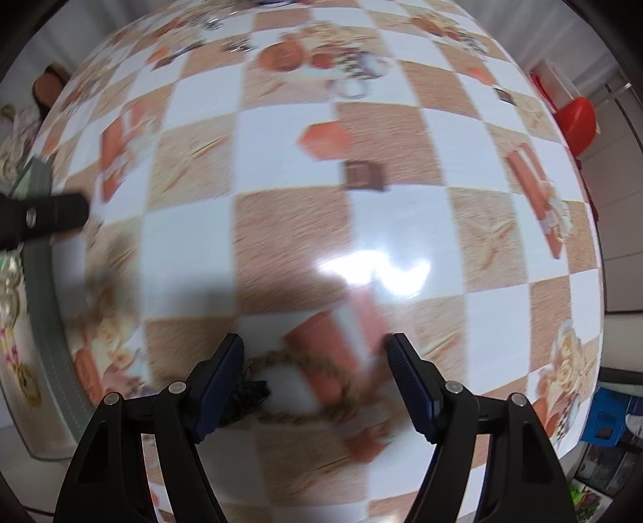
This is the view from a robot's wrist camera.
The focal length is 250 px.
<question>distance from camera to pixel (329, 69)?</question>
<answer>Pixel (329, 69) sits about 0.140 m away.</answer>
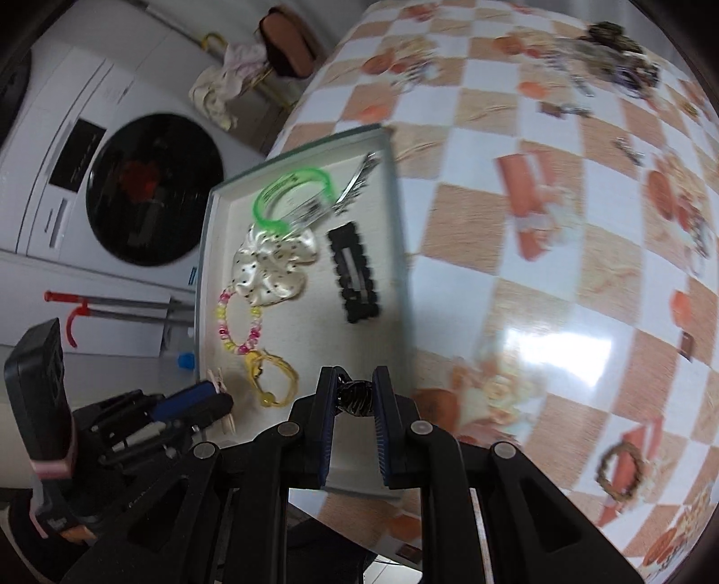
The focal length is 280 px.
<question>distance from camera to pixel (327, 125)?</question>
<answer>Pixel (327, 125) sits about 0.258 m away.</answer>
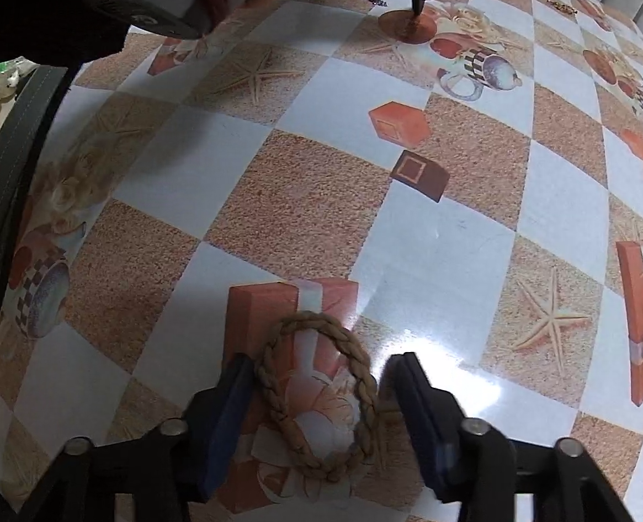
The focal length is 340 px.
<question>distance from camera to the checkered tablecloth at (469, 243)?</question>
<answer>The checkered tablecloth at (469, 243) sits about 0.139 m away.</answer>
